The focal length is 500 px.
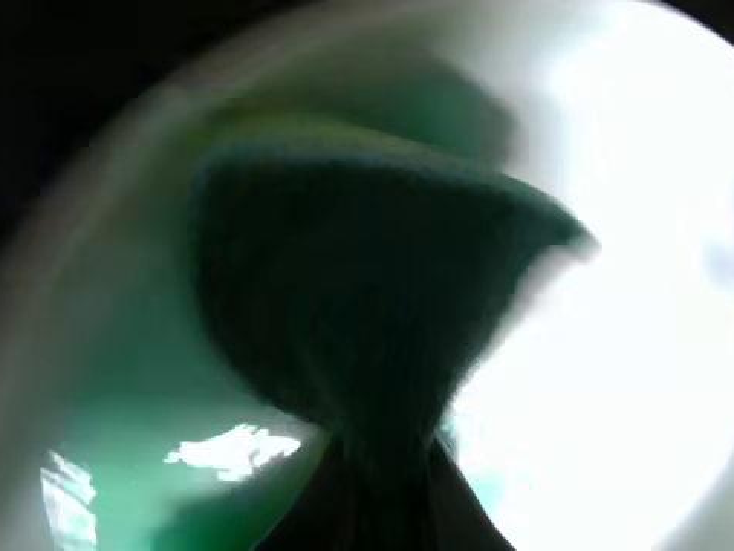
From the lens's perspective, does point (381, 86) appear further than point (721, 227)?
No

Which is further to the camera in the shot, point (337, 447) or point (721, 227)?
point (721, 227)

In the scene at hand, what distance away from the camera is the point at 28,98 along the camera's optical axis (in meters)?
0.077

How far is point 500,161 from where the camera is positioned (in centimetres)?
9.6

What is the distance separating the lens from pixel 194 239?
85mm

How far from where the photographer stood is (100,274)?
0.083m

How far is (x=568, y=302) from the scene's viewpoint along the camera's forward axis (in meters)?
0.109

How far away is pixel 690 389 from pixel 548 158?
84mm

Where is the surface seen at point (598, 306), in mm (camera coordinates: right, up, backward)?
(53, -7, -112)

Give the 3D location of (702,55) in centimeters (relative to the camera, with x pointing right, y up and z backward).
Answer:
(7.2, 4.7, -10.3)

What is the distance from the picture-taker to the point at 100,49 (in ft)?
0.255

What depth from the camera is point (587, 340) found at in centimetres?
11.3

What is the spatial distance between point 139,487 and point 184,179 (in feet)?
0.195

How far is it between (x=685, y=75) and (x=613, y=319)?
5.5cm

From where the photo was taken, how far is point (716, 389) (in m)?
0.135

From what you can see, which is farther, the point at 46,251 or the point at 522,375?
the point at 522,375

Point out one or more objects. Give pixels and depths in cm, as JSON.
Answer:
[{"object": "plate", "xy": [658, 230], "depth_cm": 11.2}]

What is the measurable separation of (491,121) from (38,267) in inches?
3.22
